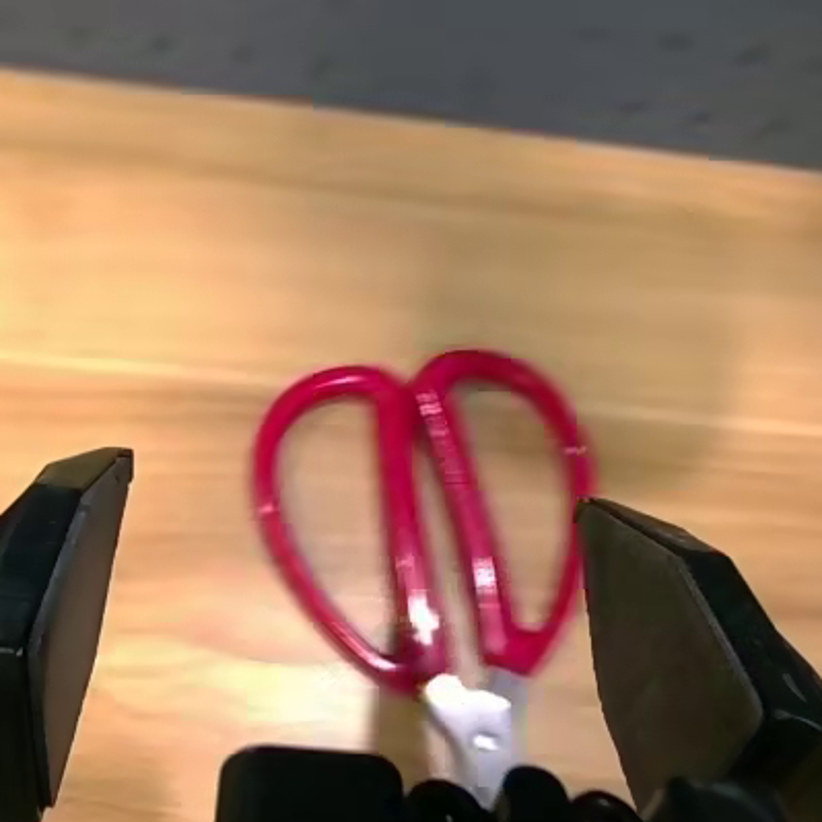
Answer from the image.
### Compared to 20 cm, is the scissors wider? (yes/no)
no

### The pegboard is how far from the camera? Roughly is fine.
24 cm

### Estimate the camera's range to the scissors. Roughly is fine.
21 cm

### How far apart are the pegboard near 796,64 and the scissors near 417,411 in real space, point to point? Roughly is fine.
16 cm

